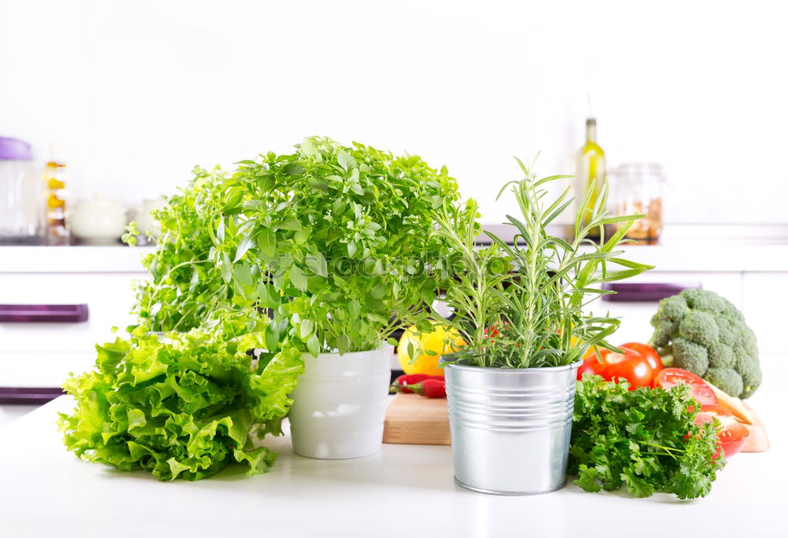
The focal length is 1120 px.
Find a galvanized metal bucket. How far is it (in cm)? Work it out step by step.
Pixel: (510, 427)
Opposite edges: (505, 369), (516, 493)
Apparent size = √((516 - 505)² + (493 - 369)²) = 124 px
True size ≈ 10.7 cm
Depth = focal length × true size / apparent size = 1120 × 10.7 / 124 = 96.6 cm
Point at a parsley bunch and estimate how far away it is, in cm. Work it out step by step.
Pixel: (641, 440)
Opposite edges: (574, 420), (723, 464)
Apparent size = √((723 - 574)² + (464 - 420)²) = 155 px
True size ≈ 13.8 cm
Depth = focal length × true size / apparent size = 1120 × 13.8 / 155 = 99.7 cm
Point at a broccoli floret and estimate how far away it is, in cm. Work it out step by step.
Pixel: (708, 340)
Opposite edges: (663, 299), (759, 384)
Apparent size = √((759 - 663)² + (384 - 299)²) = 128 px
True size ≈ 17.0 cm
Depth = focal length × true size / apparent size = 1120 × 17.0 / 128 = 148.8 cm
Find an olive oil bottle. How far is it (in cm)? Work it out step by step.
Pixel: (589, 172)
Opposite edges: (589, 235), (592, 118)
Apparent size = √((592 - 589)² + (235 - 118)²) = 117 px
True size ≈ 30.3 cm
Depth = focal length × true size / apparent size = 1120 × 30.3 / 117 = 290.1 cm
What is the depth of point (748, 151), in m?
3.043
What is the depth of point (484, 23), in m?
3.007
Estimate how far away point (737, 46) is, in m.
3.021
